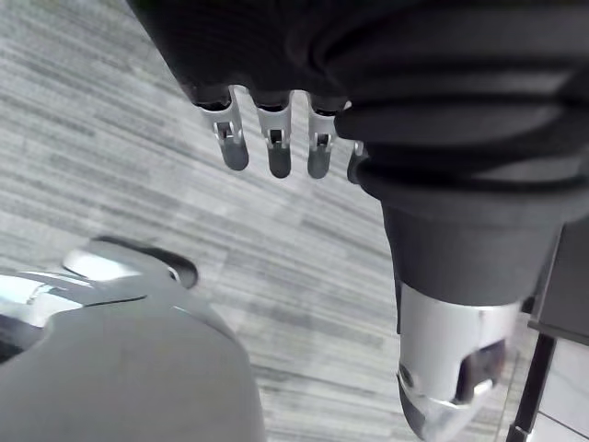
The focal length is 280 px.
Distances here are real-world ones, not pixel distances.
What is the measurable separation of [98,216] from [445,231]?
609mm

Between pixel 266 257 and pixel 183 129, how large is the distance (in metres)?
0.321

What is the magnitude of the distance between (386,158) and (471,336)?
5.3cm

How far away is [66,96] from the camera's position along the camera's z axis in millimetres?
483

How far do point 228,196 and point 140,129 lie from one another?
8.14 inches

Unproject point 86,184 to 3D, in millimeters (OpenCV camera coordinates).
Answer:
(-396, -83, 499)

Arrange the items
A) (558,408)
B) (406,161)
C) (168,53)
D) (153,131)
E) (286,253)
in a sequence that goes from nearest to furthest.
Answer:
(406,161), (168,53), (153,131), (286,253), (558,408)

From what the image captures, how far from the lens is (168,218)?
56.4cm

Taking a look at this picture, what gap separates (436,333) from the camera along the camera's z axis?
0.077 m

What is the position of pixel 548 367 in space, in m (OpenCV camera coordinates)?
(0.766, 0.429, 0.843)

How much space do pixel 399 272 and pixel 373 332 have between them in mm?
738

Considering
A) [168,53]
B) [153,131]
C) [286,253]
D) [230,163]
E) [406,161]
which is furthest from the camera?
[286,253]

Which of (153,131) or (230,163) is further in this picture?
(153,131)

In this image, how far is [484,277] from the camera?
0.064 m

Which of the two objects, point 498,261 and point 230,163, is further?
point 230,163

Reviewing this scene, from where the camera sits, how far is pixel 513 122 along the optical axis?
0.159 ft

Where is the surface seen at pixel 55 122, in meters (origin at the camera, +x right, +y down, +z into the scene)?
(-0.437, -0.190, 0.479)

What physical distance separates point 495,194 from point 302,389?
752 millimetres

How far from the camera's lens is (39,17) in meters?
0.464

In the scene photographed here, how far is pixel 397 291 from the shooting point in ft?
0.290

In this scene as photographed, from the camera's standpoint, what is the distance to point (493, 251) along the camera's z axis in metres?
0.061

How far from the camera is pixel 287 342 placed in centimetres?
66.6

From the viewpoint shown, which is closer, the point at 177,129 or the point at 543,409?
the point at 177,129
